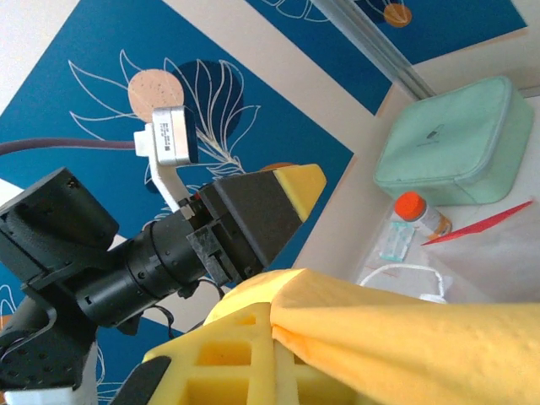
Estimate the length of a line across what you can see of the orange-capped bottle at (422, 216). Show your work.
Actual size ≈ 4.5 cm
Edges: (414, 226), (430, 207)
Size in pixels = √((430 − 414)² + (226 − 207)²) = 25 px
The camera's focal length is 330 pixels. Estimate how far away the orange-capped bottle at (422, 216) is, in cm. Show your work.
Distance = focal length × actual size / size in pixels = 330 × 4.5 / 25 = 59.4 cm
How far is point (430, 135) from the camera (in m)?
0.675
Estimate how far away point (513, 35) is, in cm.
59.3
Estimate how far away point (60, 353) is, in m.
0.246
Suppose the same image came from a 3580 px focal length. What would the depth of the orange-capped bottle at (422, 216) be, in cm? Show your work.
Distance = focal length × actual size / size in pixels = 3580 × 4.5 / 25 = 644.4 cm
